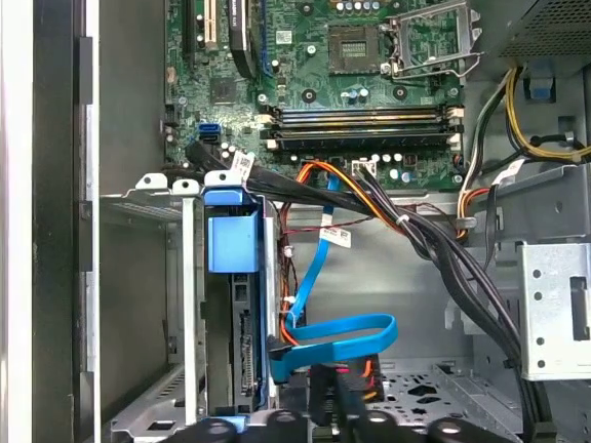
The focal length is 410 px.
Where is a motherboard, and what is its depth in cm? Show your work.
Pixel: (291, 75)
Opposite edges: (166, 84), (461, 87)
Apparent size = √((461 - 166)² + (87 - 84)²) = 295 px
Physical size ≈ 24.3 cm
Depth = focal length × physical size / apparent size = 410 × 24.3 / 295 = 33.8 cm
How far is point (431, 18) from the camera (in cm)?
33.3
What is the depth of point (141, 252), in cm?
28.9
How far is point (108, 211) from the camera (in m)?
0.23
